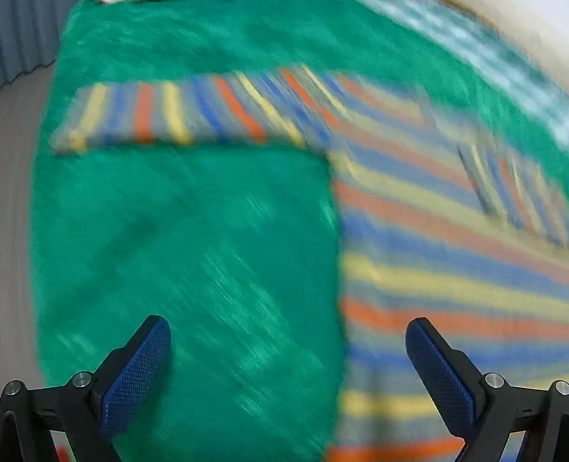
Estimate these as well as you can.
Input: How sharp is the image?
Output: Soft and slightly blurry
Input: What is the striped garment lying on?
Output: The striped garment is lying on a green cloth.
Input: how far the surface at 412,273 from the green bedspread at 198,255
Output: 128 millimetres
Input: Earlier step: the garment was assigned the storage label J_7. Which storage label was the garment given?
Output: The garment was given the storage label J_7.
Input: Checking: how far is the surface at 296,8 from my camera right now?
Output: 552 millimetres
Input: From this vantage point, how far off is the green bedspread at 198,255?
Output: 144 millimetres
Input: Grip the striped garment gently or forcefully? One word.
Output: Gently
